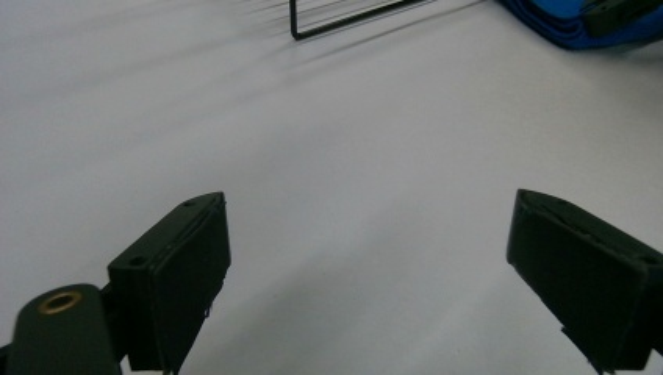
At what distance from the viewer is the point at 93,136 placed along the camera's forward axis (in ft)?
0.577

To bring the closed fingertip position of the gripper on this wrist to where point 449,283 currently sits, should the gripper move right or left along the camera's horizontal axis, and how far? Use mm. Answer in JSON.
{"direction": "right", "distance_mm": 40}

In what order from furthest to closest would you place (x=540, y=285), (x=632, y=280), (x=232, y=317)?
(x=232, y=317) → (x=540, y=285) → (x=632, y=280)

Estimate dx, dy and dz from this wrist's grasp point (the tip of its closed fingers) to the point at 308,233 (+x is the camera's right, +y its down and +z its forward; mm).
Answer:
(-20, 13, 37)

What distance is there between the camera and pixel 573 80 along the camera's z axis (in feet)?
0.782

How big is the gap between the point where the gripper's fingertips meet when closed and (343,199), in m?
0.050

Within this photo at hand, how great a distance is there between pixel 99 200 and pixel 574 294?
0.587 ft

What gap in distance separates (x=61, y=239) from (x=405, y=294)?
14.5cm

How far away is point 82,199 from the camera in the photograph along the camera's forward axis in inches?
6.03

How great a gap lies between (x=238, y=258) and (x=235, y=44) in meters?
0.162

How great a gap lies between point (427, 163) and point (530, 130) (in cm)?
7.5

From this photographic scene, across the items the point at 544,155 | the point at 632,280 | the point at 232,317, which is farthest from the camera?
the point at 544,155

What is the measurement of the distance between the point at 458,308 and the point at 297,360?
66mm

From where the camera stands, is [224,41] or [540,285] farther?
[224,41]

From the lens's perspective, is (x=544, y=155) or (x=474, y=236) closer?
(x=474, y=236)

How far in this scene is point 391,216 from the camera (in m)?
0.159

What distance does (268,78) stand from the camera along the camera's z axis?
0.214 meters

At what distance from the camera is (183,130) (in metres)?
0.183

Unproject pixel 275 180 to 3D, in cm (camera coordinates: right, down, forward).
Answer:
(-2.8, -0.4, 16.7)

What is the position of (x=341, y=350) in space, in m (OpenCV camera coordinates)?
(0.004, 0.059, 0.123)

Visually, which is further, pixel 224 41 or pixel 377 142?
pixel 224 41

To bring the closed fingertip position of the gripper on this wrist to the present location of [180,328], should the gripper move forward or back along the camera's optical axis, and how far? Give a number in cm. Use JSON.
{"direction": "back", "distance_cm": 4.5}

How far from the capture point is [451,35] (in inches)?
10.37

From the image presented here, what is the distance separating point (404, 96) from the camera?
21.4cm

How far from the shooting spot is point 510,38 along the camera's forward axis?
0.267m

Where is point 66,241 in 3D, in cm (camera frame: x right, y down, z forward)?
(-11.1, 2.2, 14.1)

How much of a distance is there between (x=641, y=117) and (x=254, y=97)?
0.248 metres
